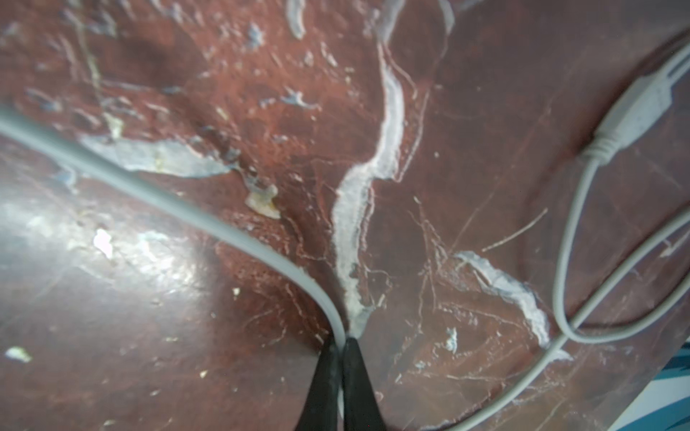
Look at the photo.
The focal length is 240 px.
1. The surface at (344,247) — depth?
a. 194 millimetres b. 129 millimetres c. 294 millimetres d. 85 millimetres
d.
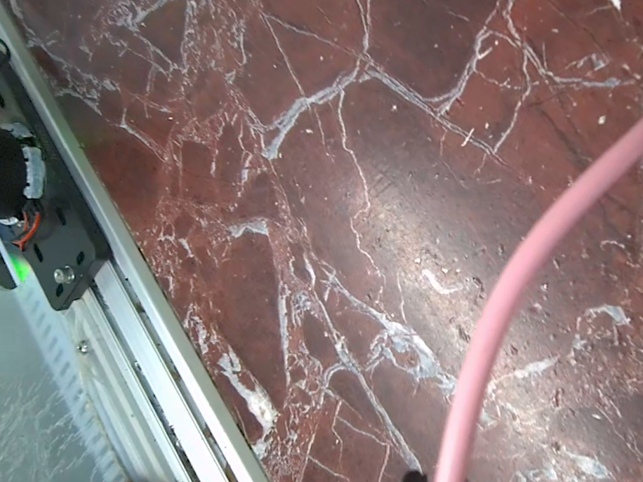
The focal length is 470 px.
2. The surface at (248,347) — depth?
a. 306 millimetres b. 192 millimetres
a.
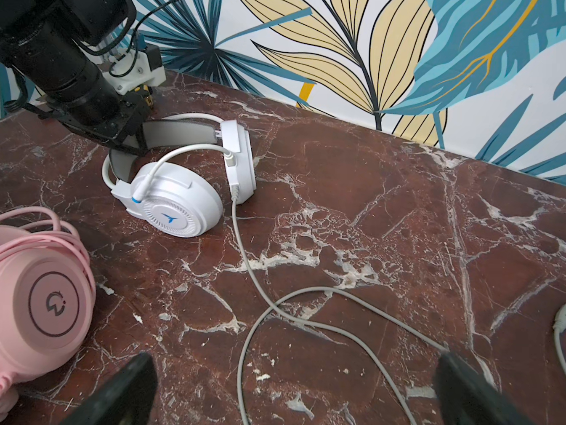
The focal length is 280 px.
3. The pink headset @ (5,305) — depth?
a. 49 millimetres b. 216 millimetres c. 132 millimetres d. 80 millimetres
b.
